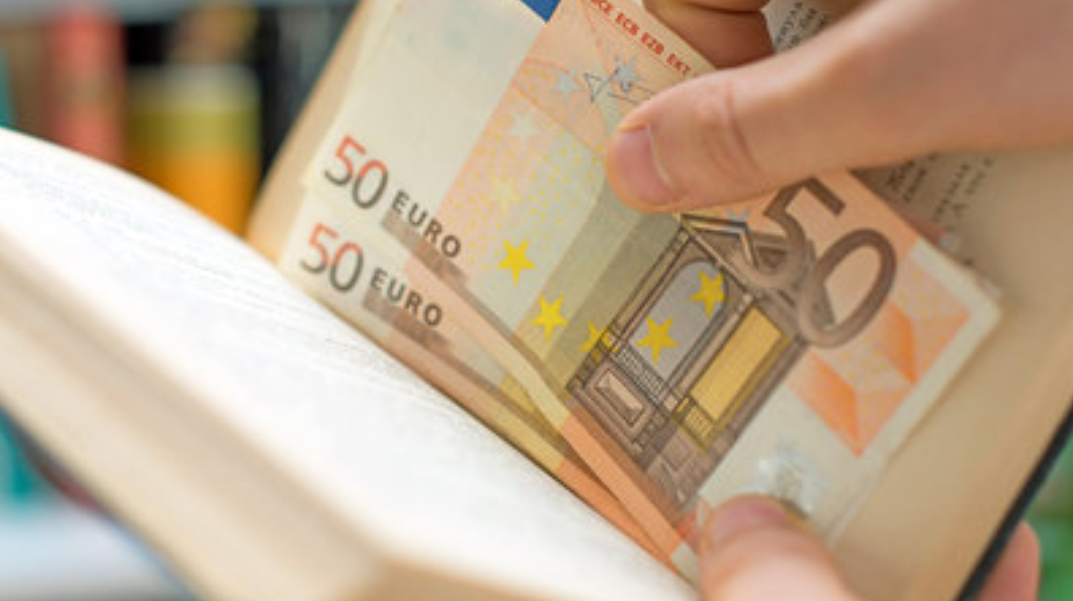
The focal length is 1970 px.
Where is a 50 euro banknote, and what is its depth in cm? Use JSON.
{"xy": [619, 282], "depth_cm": 40.8}
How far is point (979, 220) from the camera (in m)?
0.381
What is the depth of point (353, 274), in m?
0.444
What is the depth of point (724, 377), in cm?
39.4
